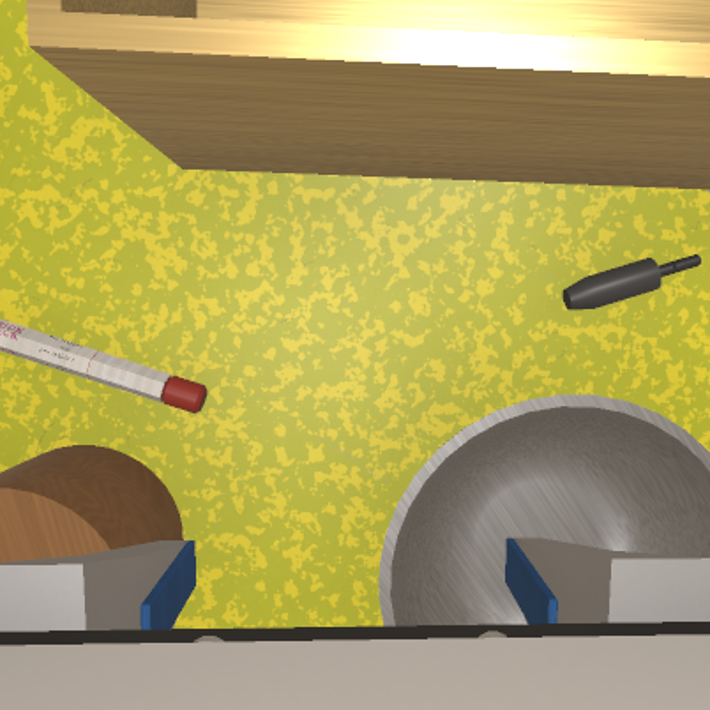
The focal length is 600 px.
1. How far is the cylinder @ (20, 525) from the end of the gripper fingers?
Around 7.7 cm to the cylinder @ (20, 525).
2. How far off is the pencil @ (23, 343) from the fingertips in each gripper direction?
That's 9.0 cm to the left, 4.3 cm up and 5.0 cm forward.
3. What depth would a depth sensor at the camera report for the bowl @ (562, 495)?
Approximately 18.0 cm.
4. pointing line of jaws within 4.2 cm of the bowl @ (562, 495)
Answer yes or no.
no
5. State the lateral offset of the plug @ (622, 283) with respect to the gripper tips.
For the plug @ (622, 283): 7.6 cm to the right.
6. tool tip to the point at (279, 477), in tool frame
2.2 cm to the left, 0.2 cm up and 5.8 cm forward in the gripper frame.
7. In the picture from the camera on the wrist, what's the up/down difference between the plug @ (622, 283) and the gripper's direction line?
5.9 cm up relative to the gripper axis.
